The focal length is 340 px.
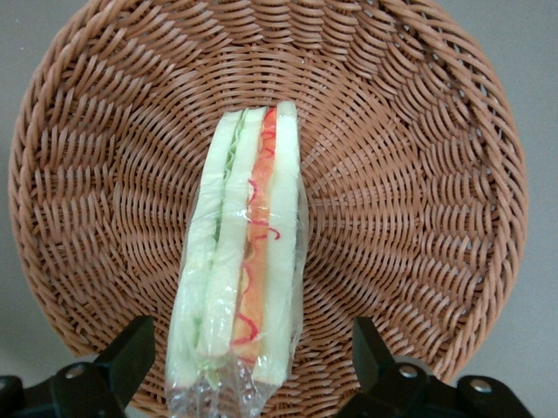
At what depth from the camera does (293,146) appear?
169mm

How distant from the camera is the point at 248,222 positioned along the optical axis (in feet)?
0.49

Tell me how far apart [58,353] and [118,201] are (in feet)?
0.50

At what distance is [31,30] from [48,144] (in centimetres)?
9.4

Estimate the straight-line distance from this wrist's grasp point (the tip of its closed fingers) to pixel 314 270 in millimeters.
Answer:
83

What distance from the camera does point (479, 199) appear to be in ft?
0.61

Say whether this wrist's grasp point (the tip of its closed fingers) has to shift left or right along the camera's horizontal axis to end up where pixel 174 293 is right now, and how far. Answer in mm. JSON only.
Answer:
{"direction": "left", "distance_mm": 66}

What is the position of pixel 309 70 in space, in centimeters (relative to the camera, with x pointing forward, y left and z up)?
(21.2, -1.8, 9.0)

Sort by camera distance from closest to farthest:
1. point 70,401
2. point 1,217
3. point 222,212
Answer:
point 70,401 < point 222,212 < point 1,217

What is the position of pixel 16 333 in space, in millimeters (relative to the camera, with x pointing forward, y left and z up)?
(283, 223, -101)

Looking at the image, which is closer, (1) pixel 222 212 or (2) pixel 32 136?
(1) pixel 222 212

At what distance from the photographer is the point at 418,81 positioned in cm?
18.4

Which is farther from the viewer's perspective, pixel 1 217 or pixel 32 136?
pixel 1 217

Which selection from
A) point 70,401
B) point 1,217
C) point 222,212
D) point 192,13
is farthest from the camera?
point 1,217

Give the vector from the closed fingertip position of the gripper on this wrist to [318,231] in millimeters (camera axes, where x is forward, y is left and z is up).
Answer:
(69, -38, 40)

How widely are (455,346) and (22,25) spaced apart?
1.132ft

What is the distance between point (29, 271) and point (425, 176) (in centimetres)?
25.9

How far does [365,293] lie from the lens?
0.777 ft

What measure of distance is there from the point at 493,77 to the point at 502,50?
2.74 inches

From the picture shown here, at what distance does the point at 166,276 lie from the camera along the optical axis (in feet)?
0.81

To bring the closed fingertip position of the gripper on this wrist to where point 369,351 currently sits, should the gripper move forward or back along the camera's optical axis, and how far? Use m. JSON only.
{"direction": "back", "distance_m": 0.045}

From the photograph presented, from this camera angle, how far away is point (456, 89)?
172 millimetres

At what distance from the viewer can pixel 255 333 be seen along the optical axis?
130 mm

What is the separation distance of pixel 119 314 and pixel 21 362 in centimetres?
13.1

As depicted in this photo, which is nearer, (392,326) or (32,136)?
(32,136)

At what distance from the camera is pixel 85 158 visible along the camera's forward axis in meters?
0.22

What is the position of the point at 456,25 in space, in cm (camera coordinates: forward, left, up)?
(16.0, -8.3, 9.0)
